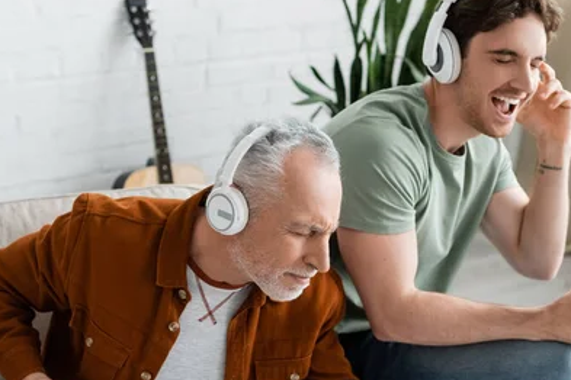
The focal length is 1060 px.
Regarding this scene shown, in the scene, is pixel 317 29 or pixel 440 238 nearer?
pixel 440 238

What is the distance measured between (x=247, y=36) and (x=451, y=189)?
5.06 ft

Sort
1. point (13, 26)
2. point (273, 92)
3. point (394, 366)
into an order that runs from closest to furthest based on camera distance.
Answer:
point (394, 366)
point (13, 26)
point (273, 92)

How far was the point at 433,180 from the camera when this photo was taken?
1.85m

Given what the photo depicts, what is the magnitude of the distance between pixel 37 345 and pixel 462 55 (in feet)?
2.85

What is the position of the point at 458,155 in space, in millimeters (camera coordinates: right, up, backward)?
(314, 62, -1915)

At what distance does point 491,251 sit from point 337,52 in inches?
34.6

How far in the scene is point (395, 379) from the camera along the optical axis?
1.82 meters

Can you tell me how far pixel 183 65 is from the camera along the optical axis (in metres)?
3.24

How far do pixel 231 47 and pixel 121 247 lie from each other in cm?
181

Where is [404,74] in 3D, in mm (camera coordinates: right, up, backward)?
(340, 329, -3013)

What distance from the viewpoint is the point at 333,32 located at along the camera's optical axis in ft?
11.5

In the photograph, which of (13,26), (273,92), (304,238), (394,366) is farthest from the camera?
(273,92)

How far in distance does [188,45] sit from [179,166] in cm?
37

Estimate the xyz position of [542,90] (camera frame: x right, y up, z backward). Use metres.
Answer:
(0.48, 0.19, -1.96)

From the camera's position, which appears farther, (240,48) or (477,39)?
(240,48)

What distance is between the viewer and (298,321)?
5.40 feet

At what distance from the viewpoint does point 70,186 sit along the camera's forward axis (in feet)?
10.3

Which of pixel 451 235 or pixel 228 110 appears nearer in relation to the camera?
pixel 451 235

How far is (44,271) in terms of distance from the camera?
5.23ft

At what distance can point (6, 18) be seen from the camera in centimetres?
290

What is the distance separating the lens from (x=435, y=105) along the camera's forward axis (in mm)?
1901

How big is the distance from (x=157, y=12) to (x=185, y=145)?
0.43 m
